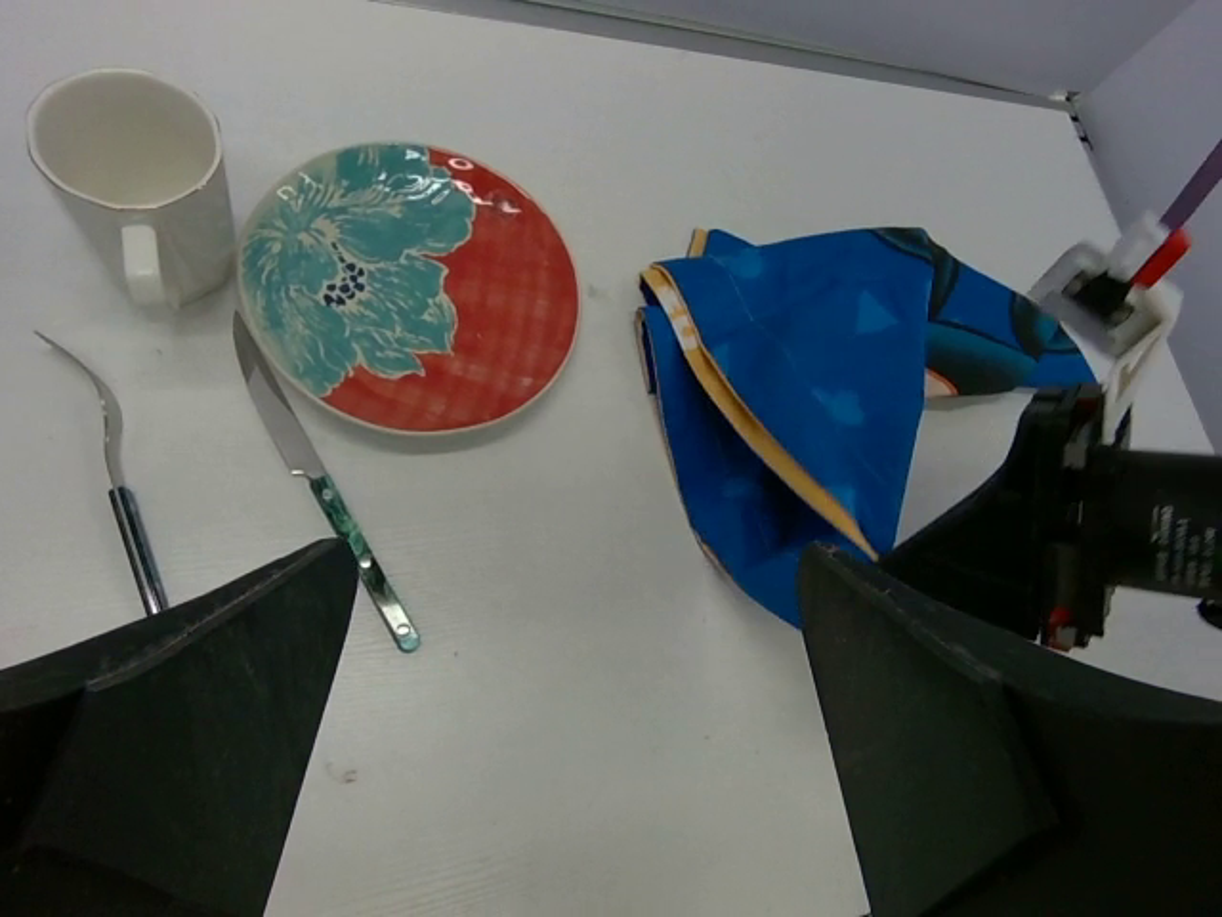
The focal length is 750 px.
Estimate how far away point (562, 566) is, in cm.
47.1
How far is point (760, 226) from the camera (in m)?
0.618
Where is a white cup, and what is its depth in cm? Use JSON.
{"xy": [125, 142], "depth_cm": 38.4}
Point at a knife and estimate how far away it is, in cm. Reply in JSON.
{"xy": [294, 447], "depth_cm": 44.2}
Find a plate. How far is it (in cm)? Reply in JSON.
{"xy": [409, 281], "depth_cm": 49.1}
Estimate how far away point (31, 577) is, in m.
0.380
